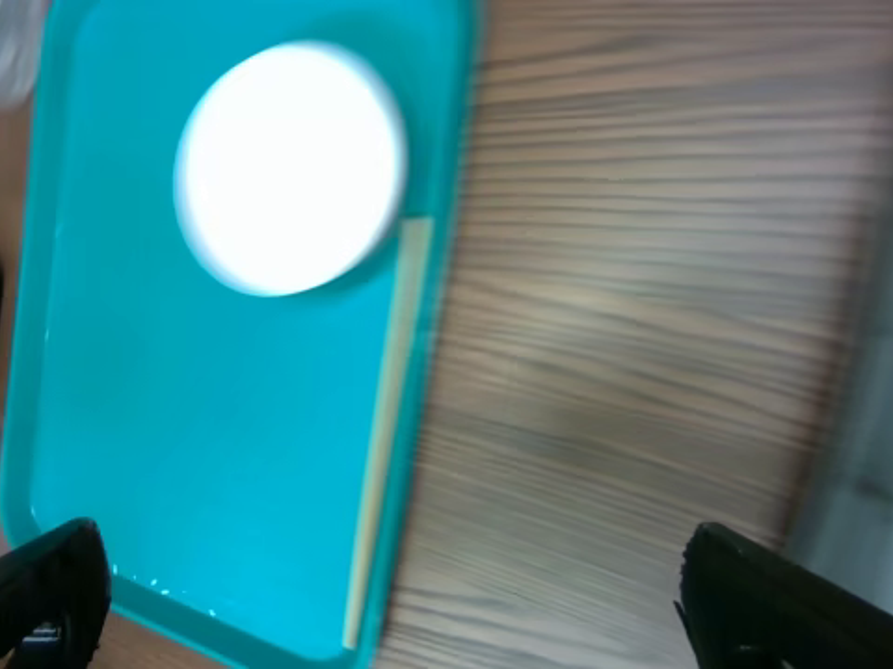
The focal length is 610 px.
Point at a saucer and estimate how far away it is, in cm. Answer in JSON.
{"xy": [293, 170], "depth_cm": 32.7}
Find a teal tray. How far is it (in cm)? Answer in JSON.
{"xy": [177, 467], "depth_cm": 38.5}
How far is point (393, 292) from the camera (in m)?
0.321
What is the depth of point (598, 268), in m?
0.284
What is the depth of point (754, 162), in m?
0.258
